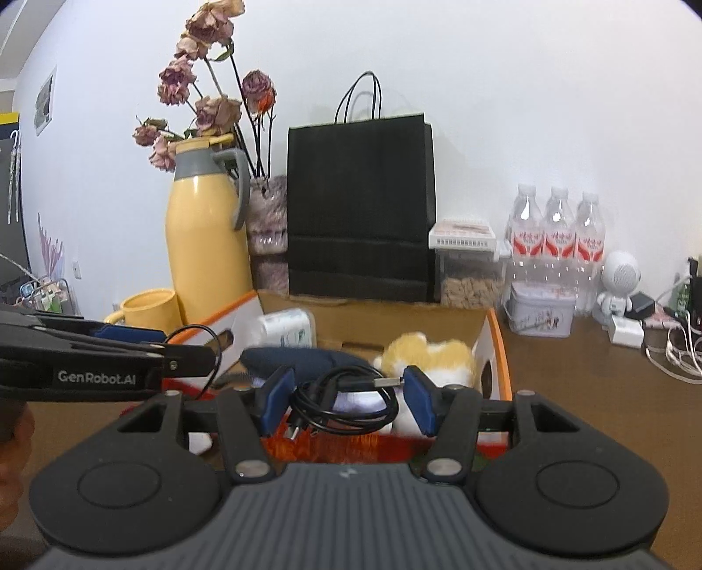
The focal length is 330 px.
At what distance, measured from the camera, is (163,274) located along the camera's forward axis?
913mm

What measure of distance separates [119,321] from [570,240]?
28.95 inches

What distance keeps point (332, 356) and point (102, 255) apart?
1243 mm

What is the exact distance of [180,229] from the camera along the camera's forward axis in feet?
1.477

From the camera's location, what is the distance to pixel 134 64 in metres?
0.712

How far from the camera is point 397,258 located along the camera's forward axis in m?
0.519

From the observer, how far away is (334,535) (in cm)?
4.0

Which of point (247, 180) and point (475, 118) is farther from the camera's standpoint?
point (475, 118)

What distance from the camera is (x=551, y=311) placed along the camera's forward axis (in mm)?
432

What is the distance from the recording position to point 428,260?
1.643ft

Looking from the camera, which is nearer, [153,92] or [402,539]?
[402,539]

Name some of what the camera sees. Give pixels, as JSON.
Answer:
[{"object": "coiled cable", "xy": [307, 401]}]

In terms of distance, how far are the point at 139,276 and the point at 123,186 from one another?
0.321 m

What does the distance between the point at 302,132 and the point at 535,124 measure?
1.385 ft

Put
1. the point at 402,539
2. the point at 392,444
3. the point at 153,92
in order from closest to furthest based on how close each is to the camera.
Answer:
1. the point at 402,539
2. the point at 392,444
3. the point at 153,92

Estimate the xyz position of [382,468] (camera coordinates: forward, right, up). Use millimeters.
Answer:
(57, 6, -34)

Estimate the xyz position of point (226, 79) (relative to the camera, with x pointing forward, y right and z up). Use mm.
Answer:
(628, -300, 518)

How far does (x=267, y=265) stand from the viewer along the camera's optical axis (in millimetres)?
621
